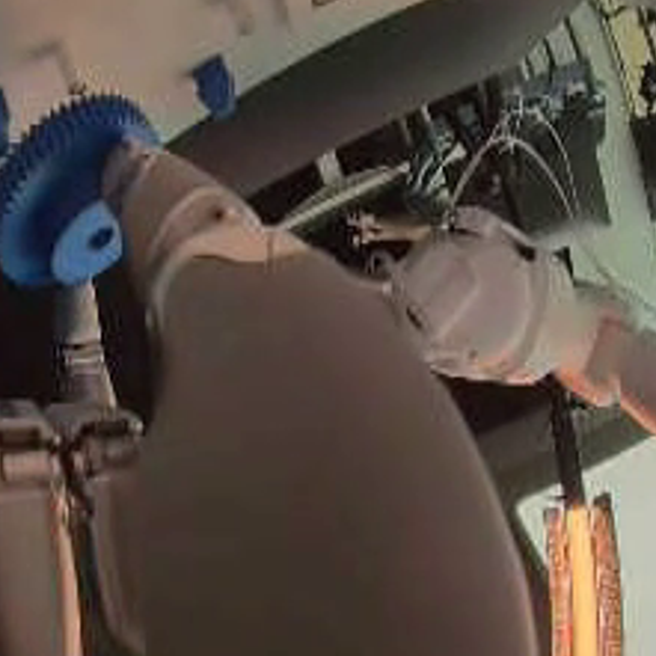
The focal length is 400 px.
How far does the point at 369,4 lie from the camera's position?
21.5 centimetres

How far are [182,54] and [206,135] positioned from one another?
12.8 centimetres

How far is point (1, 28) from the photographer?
88 millimetres

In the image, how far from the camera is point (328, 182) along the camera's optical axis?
1584 millimetres

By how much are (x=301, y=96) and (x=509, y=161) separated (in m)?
0.56

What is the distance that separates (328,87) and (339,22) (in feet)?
0.38

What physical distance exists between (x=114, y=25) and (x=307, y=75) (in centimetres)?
18.2

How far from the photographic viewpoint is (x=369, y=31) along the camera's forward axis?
25.8 cm

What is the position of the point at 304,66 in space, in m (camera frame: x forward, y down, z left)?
(0.269, -0.149, 0.008)

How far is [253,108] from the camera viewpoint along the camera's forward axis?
0.30 metres

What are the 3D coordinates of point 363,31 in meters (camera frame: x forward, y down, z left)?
(0.254, -0.160, -0.034)

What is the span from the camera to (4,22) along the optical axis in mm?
87

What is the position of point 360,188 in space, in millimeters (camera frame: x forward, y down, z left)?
(1529, -421, -137)

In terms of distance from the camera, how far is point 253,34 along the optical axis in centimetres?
19.4

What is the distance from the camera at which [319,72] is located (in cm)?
29.2

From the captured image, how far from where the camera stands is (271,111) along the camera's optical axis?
321mm
